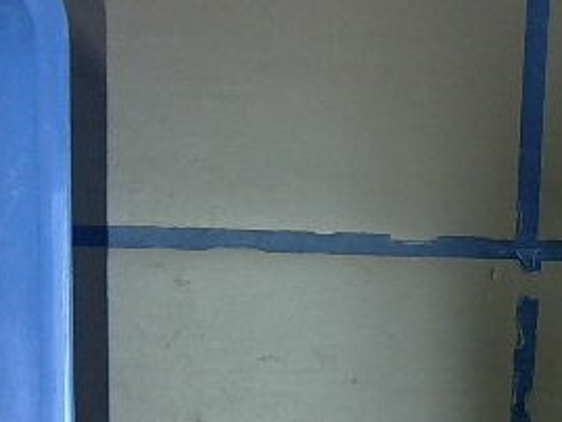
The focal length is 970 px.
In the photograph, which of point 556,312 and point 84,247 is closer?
point 556,312

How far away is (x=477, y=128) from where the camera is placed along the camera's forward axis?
0.42 meters

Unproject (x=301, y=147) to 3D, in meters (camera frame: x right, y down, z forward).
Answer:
(0.010, -0.028, 0.436)

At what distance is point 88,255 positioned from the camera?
456 mm

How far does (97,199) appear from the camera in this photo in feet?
1.48

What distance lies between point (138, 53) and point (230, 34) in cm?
4.1

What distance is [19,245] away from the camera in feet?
1.50

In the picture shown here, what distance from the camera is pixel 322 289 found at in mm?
442

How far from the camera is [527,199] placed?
42.4cm

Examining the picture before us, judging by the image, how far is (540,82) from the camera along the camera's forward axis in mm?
418

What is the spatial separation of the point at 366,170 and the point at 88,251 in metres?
0.13

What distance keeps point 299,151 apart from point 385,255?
60mm

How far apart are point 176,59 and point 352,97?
0.257 ft

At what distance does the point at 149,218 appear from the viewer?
450 mm

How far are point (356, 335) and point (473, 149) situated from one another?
10.0 cm

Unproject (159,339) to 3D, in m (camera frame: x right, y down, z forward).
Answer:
(-0.055, 0.060, 0.456)

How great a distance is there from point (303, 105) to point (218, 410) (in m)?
0.15

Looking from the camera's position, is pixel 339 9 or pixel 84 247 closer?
pixel 339 9

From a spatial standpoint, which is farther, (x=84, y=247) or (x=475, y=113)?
(x=84, y=247)

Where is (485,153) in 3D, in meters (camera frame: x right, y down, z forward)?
(0.091, -0.026, 0.425)

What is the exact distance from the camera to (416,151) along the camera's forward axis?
0.43 meters
